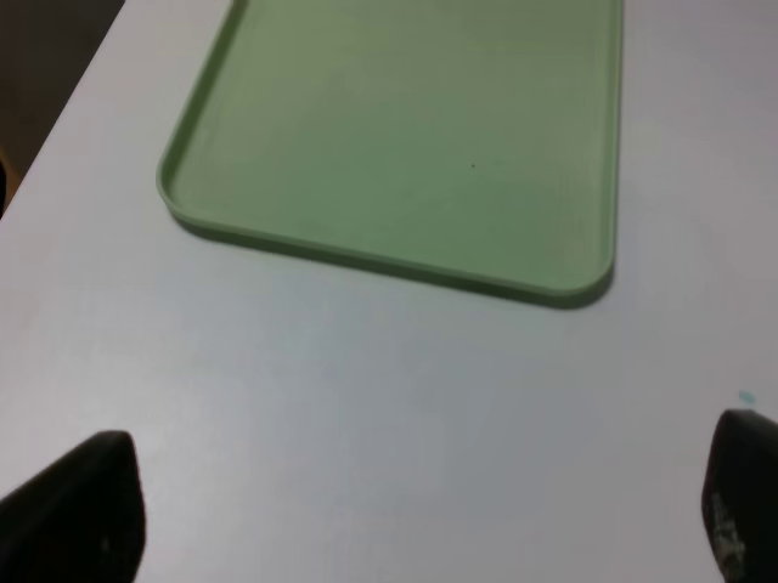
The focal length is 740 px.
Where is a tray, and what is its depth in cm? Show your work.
Location: (430, 140)
Endpoints: (171, 139), (616, 153)
Size in pixels = √((616 - 171)² + (153 - 139)²) = 445 px
Real size ≈ 27.5 cm
Distance from the camera = focal length × real size / size in pixels = 740 × 27.5 / 445 = 45.7 cm
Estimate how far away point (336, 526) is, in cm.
34.2
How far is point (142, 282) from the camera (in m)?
0.401
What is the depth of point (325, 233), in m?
0.425
